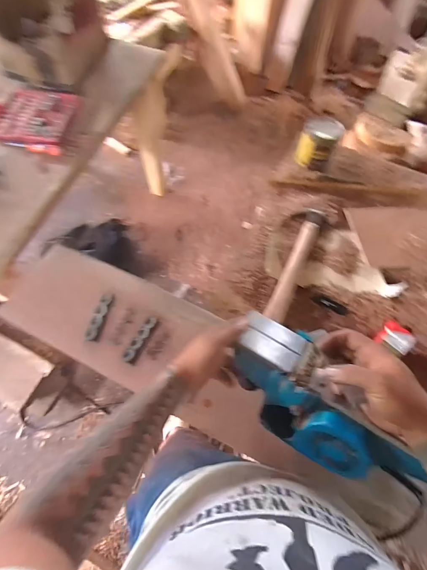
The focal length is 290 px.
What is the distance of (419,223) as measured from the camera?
2.827 feet

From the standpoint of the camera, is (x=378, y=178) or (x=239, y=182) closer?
(x=378, y=178)

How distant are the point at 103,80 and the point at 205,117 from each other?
3.459 ft

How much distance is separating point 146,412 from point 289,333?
0.865 feet

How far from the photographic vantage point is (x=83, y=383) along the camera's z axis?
1.436m

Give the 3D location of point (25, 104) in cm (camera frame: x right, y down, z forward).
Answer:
(-70.8, -68.0, 107.7)

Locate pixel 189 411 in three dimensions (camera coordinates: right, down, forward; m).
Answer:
(-0.047, 0.243, 0.554)

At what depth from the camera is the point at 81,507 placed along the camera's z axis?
0.320 metres

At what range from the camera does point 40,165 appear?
0.961 meters

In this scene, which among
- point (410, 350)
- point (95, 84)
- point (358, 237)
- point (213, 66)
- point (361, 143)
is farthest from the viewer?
point (213, 66)

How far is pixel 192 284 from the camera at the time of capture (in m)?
1.710

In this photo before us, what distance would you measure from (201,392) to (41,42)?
1262 mm

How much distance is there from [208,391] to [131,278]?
12.25 inches

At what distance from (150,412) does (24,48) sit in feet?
4.353

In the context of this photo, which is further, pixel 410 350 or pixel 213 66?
pixel 213 66

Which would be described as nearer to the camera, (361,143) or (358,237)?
(358,237)

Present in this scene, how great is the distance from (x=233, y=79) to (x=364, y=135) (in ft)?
3.917

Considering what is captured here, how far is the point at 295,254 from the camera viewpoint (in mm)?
786

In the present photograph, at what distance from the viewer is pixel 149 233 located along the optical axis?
194.5 cm

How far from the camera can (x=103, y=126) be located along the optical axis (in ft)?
3.537

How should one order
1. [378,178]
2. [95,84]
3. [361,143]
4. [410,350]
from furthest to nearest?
[361,143]
[95,84]
[378,178]
[410,350]

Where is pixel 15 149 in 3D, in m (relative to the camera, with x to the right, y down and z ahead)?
(-0.687, -0.470, 0.994)

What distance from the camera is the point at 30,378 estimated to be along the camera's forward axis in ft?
4.012
